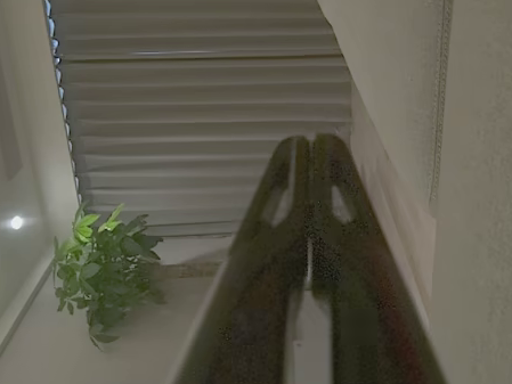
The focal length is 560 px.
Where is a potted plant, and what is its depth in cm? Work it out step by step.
Pixel: (104, 266)
Edge pixels: (54, 279), (154, 275)
Size in pixels = sqrt((154 - 54)^2 + (279 - 275)^2) = 100 px
Actual size ≈ 61.4 cm
Distance = focal length * actual size / size in pixels = 560 * 61.4 / 100 = 343.8 cm
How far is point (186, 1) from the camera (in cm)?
372.9
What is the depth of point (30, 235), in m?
3.908
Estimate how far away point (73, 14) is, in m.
3.728
